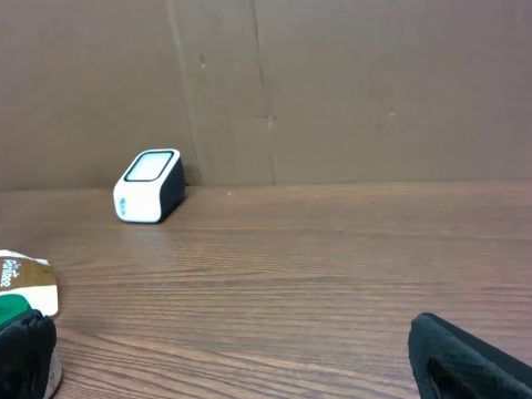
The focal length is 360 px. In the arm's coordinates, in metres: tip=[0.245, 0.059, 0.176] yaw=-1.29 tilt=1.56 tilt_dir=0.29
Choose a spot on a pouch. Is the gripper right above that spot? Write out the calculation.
Pouch: pixel (3, 278)
Where the gripper would land: below the image
Gap right in the image ≈ -0.296 m
Gap up in the image ≈ 0.256 m
Image right, in the arm's axes = (cos(yaw), sin(yaw)) = (cos(-1.29), sin(-1.29)) = (0.277, -0.961)
Image up, in the arm's axes = (-sin(yaw), cos(yaw)) = (0.961, 0.277)
Move = gap right * image right + gap up * image up = -0.296 * (0.277, -0.961) + 0.256 * (0.961, 0.277) = (0.164, 0.355) m
Goal = tip + move = (0.245, 0.059) + (0.164, 0.355) = (0.409, 0.414) m
Distance to move = sqrt(0.164^2 + 0.355^2) = 0.391 m
Lined up (within 0.02 m)? 0.391 >= 0.02, so no
